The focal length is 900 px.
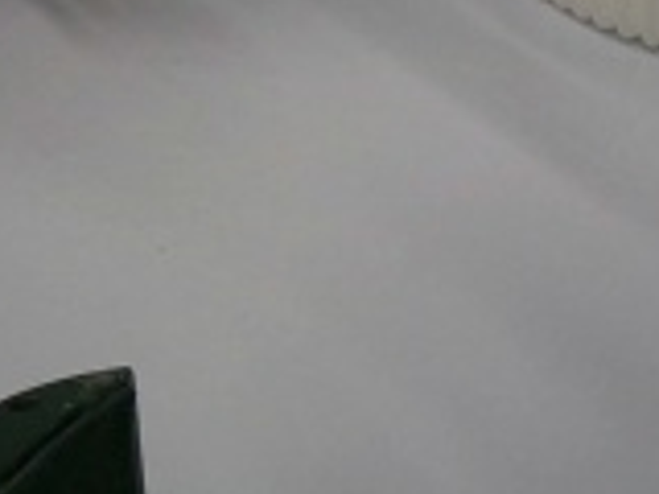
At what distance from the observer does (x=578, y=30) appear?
0.243 meters

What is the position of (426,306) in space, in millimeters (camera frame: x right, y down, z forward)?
(21, 13, 192)

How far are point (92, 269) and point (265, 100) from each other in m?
0.065

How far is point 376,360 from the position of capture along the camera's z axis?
0.185m

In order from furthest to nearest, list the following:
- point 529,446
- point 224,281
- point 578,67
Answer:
point 578,67 > point 224,281 > point 529,446

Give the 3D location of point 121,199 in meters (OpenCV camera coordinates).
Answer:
(-0.050, -0.011, 0.238)

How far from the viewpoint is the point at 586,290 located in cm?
18.5

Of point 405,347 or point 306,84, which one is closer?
point 405,347

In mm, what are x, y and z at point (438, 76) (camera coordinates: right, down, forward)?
(30, -45, 243)

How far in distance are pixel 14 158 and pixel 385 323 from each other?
0.122m

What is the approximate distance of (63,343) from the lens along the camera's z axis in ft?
0.687

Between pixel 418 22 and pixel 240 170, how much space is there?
70mm

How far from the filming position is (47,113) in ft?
0.884

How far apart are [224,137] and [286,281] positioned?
5.6 centimetres

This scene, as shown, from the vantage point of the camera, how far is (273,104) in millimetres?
250

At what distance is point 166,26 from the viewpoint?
28.6 centimetres

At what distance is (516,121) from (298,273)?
68 mm

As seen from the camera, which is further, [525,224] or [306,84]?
[306,84]

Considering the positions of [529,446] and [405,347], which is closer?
[529,446]

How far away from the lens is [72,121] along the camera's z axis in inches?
10.40

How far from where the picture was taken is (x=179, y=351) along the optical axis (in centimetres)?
20.0

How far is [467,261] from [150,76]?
11.9cm

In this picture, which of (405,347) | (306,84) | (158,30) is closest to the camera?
(405,347)
